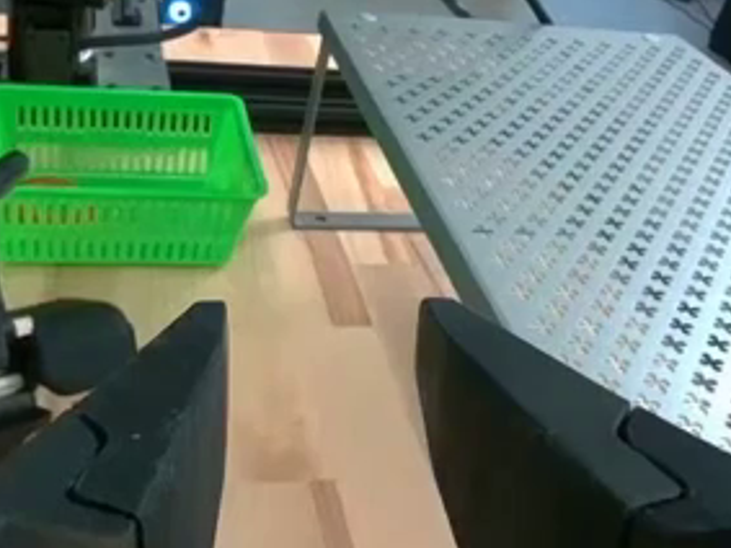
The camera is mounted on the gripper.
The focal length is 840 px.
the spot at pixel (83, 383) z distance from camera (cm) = 27.5
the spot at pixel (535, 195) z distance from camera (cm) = 32.4
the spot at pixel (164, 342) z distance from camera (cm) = 9.0
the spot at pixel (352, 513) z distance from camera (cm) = 36.0
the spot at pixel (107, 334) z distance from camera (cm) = 28.5
